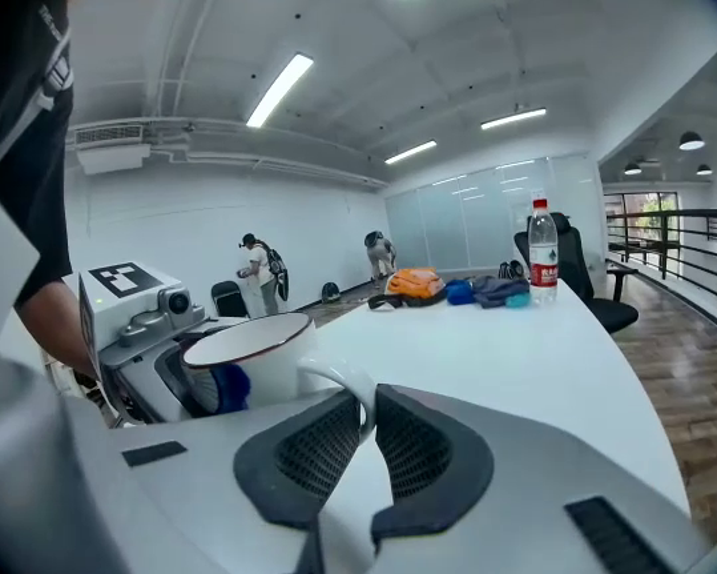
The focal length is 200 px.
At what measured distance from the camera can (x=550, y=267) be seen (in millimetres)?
317

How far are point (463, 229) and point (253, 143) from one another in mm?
4805

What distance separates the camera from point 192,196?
8.459ft

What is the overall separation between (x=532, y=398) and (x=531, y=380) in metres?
0.03

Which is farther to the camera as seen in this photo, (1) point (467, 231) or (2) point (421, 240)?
(2) point (421, 240)

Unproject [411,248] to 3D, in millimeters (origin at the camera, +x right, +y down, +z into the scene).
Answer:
(1490, -1088, 5468)

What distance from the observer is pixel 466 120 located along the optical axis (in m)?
3.46

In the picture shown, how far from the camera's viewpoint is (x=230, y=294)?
2.94 metres

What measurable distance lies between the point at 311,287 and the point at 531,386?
423.0 cm

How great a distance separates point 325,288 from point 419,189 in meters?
3.56

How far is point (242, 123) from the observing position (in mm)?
2204

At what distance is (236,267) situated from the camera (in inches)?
123.24

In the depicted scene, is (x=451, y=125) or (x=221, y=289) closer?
(x=221, y=289)

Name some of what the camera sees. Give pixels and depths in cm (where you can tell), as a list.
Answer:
- clear water bottle (544, 255)
- looped handle (342, 382)
- orange bag (417, 283): 53.6 cm

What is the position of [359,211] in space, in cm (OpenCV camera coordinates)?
(2.6, -206.2, 526.3)

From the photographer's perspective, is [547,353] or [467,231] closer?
[547,353]

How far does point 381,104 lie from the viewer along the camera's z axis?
3.16 meters

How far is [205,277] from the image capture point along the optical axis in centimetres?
277.4
